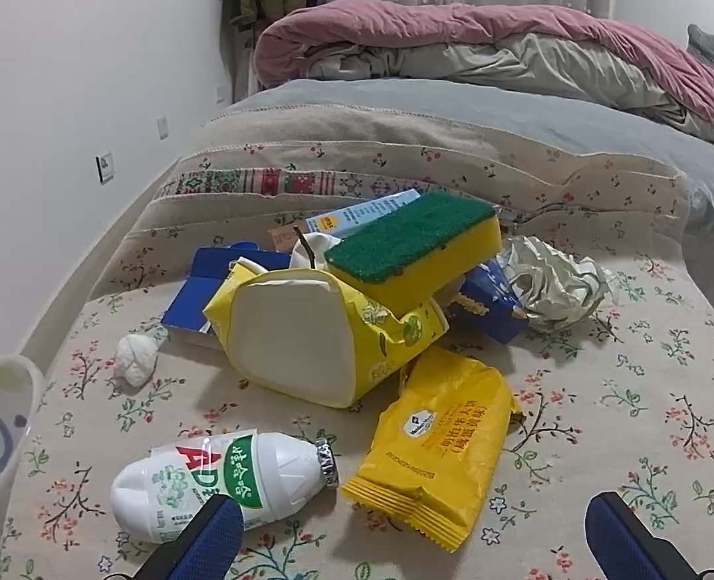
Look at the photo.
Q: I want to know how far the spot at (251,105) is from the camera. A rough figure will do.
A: ~38 cm
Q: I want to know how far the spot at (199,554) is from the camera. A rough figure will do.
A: ~8 cm
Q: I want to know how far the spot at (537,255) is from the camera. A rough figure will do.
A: ~28 cm
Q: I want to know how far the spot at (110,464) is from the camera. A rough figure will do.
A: ~20 cm
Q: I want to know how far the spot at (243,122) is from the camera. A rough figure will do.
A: ~35 cm
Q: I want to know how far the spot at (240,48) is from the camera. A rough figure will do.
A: ~240 cm
